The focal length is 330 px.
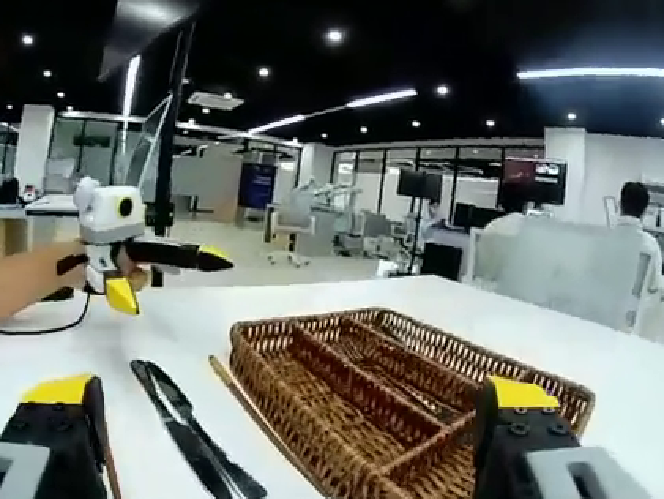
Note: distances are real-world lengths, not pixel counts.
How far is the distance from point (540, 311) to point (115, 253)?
953 millimetres

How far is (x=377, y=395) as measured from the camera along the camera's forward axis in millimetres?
287

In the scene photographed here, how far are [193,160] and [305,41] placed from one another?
2846 mm

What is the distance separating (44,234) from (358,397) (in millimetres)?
1960

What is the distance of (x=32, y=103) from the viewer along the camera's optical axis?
3.333 metres

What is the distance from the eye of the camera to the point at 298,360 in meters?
0.398

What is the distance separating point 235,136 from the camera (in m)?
5.165

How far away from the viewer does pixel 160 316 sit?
46.1 cm

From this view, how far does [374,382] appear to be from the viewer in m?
0.292

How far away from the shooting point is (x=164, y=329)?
423 millimetres

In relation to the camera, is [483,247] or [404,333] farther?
[483,247]

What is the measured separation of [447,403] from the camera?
0.316 meters

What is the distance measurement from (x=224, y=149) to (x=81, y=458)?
5.682 meters

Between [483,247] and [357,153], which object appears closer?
[483,247]

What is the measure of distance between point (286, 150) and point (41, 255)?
5.439 m

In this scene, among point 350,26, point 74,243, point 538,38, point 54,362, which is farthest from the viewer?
point 350,26

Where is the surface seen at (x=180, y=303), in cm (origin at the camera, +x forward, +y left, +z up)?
(53.0, 26.1, -9.8)

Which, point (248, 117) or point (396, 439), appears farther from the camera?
point (248, 117)

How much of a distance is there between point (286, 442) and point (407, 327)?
10.83 inches

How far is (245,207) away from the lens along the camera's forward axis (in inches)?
209.89

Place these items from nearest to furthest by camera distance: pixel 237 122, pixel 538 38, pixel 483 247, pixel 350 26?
pixel 483 247, pixel 538 38, pixel 350 26, pixel 237 122

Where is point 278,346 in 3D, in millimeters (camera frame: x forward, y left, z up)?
(411, 67, -126)

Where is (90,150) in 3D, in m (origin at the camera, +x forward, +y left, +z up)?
(4.279, 3.984, 1.640)
